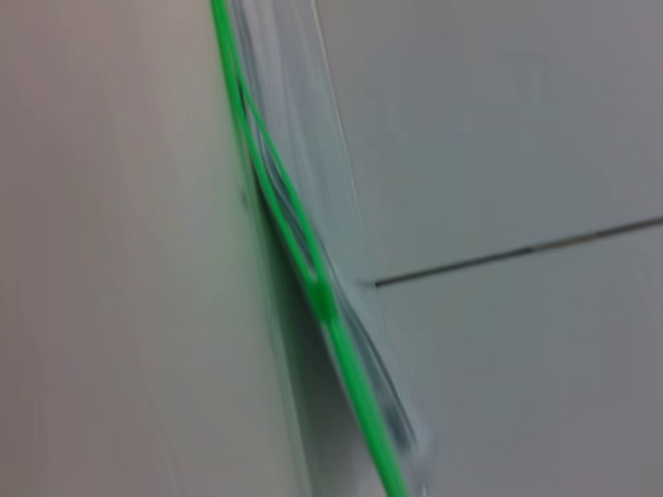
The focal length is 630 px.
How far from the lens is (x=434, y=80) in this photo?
0.457 m

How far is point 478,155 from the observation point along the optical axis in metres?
0.441

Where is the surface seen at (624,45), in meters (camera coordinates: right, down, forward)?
(0.195, -0.140, 0.433)

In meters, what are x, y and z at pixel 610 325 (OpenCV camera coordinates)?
(0.178, 0.049, 0.413)

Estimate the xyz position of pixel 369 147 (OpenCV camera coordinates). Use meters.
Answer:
(0.023, -0.077, 0.471)

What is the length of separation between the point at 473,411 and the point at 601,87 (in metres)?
0.238

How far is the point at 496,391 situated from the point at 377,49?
10.42 inches

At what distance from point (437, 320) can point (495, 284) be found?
48 millimetres

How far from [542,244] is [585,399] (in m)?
0.106

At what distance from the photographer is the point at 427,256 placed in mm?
455

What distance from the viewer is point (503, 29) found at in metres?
0.450

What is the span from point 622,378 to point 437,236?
5.98 inches

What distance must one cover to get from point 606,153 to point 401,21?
0.176 metres

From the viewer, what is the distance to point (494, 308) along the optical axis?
439 millimetres

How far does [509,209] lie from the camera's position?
0.434 m

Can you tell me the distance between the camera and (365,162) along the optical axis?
1.543 feet

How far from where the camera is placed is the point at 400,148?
463 mm

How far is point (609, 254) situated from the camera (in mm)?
418
